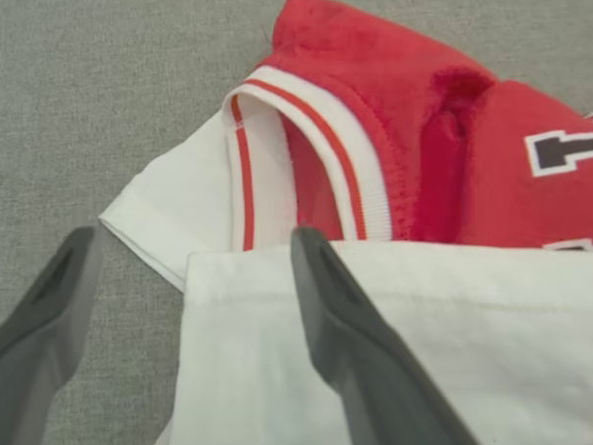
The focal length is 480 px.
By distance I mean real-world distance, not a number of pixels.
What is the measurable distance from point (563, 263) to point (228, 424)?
10.2 cm

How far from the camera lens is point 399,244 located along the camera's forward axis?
14.7 centimetres

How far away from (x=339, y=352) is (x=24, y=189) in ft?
0.53

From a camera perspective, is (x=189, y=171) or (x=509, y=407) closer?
(x=509, y=407)

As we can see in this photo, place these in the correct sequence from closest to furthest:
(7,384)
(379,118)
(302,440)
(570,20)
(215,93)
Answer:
(7,384), (302,440), (379,118), (215,93), (570,20)

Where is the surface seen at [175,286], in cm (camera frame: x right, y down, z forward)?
(-4.4, 2.4, 17.2)

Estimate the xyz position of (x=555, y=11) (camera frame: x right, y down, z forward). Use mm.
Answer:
(122, -102, 259)

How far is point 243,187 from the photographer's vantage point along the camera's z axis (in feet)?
0.61

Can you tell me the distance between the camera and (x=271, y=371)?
14.3 centimetres

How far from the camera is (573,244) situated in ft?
0.50

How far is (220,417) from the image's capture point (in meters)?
0.14

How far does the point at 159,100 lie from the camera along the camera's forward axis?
0.692 feet

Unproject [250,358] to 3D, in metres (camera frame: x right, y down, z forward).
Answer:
(-0.014, 0.041, 0.145)

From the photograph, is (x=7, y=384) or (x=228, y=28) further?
(x=228, y=28)

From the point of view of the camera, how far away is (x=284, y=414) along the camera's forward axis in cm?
13.9

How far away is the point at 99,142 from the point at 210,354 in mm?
109

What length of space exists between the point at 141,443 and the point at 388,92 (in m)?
0.14

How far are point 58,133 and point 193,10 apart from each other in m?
0.10

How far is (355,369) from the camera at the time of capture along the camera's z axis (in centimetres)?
7.9

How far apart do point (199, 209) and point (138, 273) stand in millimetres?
34

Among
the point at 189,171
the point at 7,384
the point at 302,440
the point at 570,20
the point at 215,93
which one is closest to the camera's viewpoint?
the point at 7,384

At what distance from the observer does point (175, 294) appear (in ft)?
0.56
